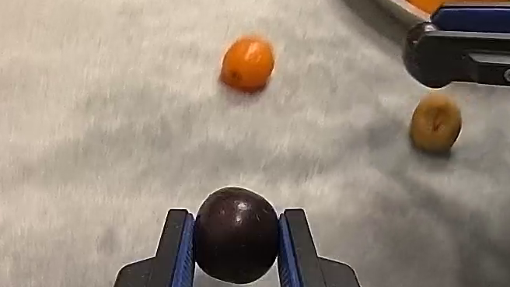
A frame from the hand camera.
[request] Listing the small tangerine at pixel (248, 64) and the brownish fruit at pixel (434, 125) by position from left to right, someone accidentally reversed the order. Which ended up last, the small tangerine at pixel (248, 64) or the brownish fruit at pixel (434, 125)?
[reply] The small tangerine.
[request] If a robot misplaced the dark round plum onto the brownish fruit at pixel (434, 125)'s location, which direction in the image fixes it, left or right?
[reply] Left.
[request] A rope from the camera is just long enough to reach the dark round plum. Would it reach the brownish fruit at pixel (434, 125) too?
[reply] No.
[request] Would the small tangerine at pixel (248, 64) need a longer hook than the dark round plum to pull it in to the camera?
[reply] Yes.
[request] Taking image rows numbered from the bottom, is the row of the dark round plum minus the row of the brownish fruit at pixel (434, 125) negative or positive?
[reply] Negative.
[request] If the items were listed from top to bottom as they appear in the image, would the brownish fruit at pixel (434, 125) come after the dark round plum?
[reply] No.
